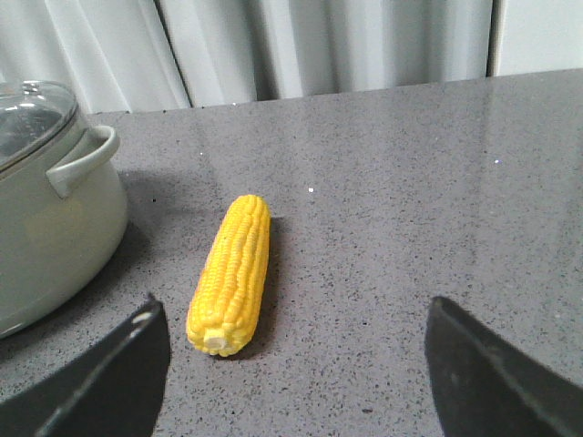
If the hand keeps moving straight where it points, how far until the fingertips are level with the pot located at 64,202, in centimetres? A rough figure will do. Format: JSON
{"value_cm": 24}
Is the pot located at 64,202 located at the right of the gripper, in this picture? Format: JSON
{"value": false}
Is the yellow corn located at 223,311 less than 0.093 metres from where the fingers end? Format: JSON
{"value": false}
